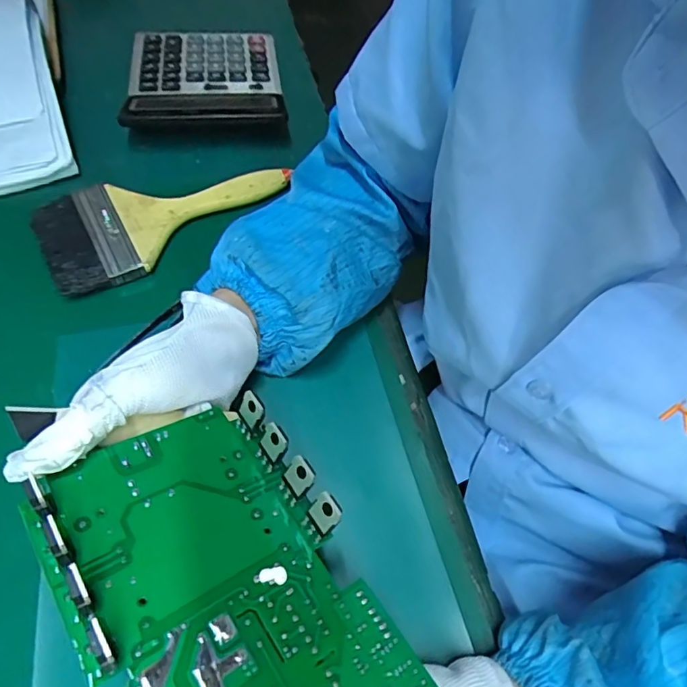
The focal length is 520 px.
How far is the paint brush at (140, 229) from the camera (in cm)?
42.0
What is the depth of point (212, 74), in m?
0.494
